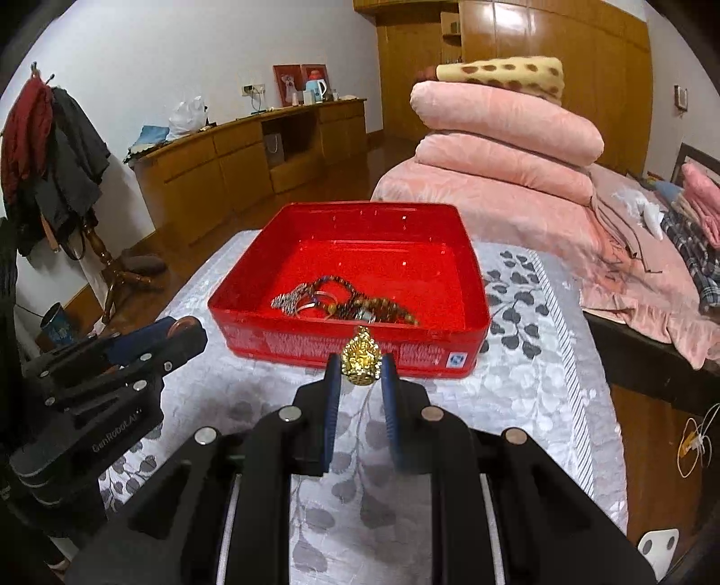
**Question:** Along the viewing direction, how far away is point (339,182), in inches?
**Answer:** 79.3

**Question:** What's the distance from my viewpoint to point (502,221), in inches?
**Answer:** 24.8

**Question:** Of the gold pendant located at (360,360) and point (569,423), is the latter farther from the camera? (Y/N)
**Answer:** Y.

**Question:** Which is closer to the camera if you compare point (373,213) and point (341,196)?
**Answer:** point (373,213)

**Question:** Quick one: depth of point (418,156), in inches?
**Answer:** 34.0

